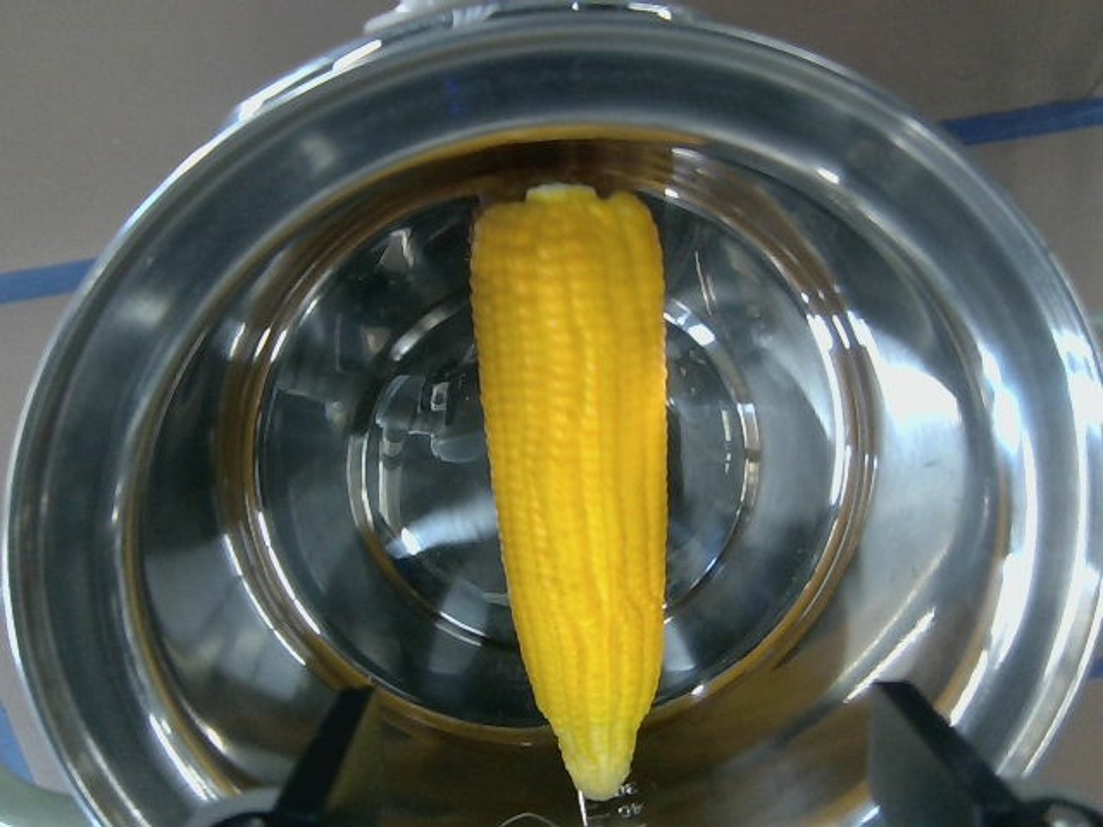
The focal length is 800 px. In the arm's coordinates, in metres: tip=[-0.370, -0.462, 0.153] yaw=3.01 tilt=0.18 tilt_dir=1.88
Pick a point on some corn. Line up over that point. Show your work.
Corn: at (564, 259)
Where the gripper would land: (588, 585)
Gap right in the image ≈ -0.006 m
Gap up in the image ≈ 0.084 m
Image right, in the arm's axes = (cos(yaw), sin(yaw)) = (cos(3.01), sin(3.01)) = (-0.991, 0.131)
Image up, in the arm's axes = (-sin(yaw), cos(yaw)) = (-0.131, -0.991)
Move = gap right * image right + gap up * image up = -0.006 * (-0.991, 0.131) + 0.084 * (-0.131, -0.991) = (-0.005, -0.084) m
Target = tip + move = (-0.370, -0.462) + (-0.005, -0.084) = (-0.375, -0.546) m
Length of the move = sqrt((-0.005)^2 + (-0.084)^2) = 0.084 m
Lined up before moving (within 0.02 m)? 0.084 >= 0.02, so no
